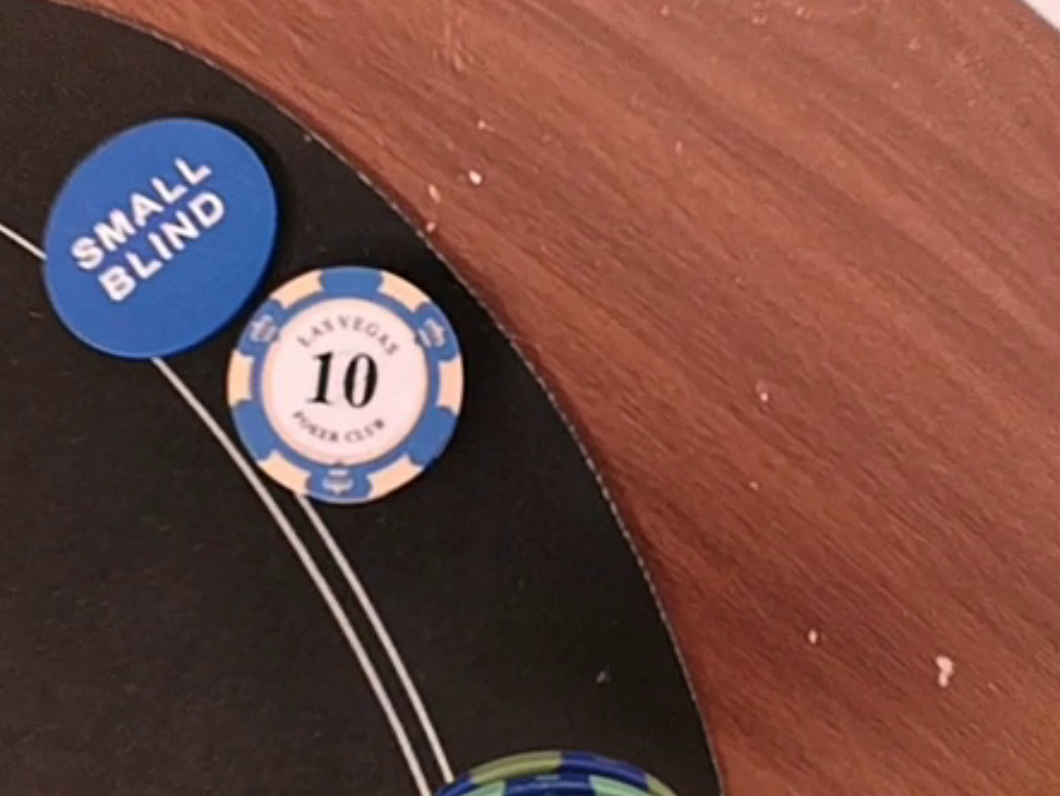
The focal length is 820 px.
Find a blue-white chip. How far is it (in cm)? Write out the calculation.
Location: (348, 363)
Edge pixels: (345, 267), (345, 502)
Size in pixels = 502 - 267 = 235 px
Actual size ~ 4.0 cm
Distance from the camera = focal length * actual size / size in pixels = 820 * 4.0 / 235 = 14.0 cm
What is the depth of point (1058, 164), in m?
0.16
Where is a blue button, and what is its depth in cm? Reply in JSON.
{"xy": [161, 226], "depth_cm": 13.8}
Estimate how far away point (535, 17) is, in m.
0.15
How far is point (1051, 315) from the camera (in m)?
0.16
